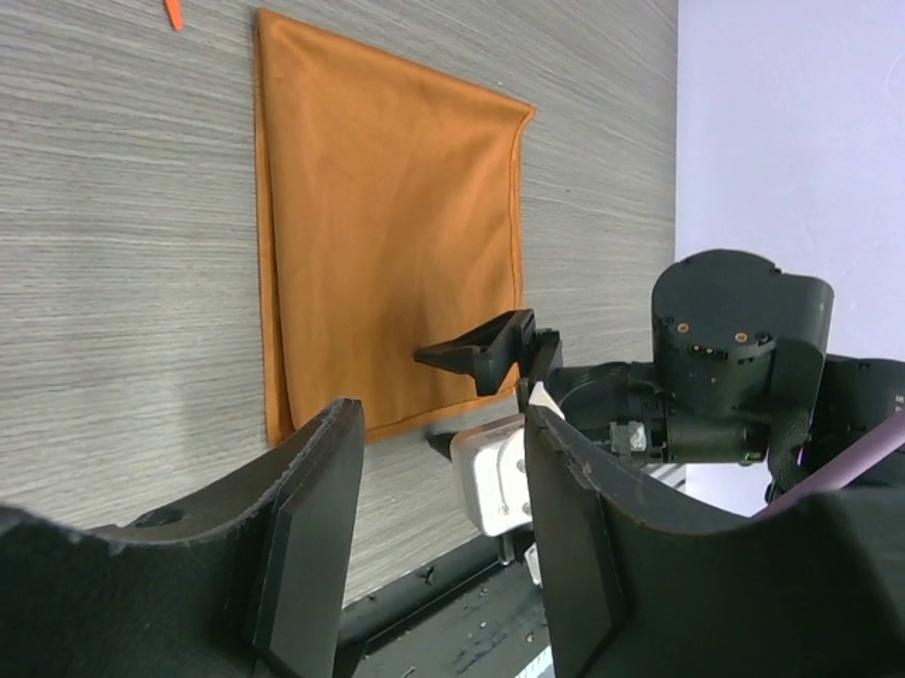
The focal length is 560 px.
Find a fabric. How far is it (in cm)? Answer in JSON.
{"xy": [390, 229], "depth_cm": 36.8}
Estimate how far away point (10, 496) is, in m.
0.219
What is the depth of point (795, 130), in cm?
71.6
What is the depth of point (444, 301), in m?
0.411
